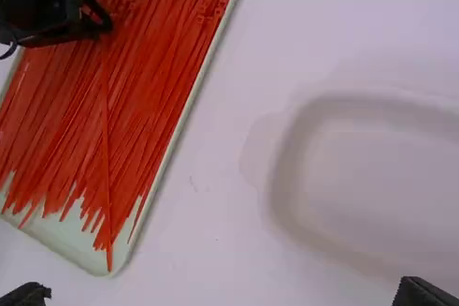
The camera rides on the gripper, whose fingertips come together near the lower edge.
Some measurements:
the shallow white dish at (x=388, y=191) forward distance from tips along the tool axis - 194mm.
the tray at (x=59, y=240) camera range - 407mm.
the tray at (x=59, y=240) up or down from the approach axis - Down.
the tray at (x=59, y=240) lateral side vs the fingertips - Left.
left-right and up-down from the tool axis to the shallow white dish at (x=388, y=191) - 138mm right and 78mm down.
